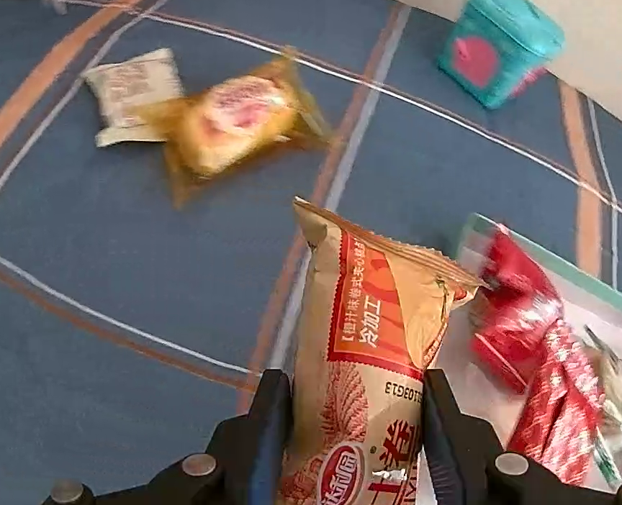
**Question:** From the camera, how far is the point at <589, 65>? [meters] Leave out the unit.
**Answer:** 0.38

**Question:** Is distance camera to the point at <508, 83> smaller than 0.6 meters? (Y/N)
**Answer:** Y

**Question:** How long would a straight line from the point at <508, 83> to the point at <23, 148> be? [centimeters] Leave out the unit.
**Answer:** 36

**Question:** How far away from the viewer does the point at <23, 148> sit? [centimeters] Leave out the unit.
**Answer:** 23

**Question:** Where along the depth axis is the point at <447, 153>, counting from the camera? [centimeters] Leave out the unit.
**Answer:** 30

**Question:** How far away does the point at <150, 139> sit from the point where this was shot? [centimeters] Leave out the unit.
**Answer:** 24

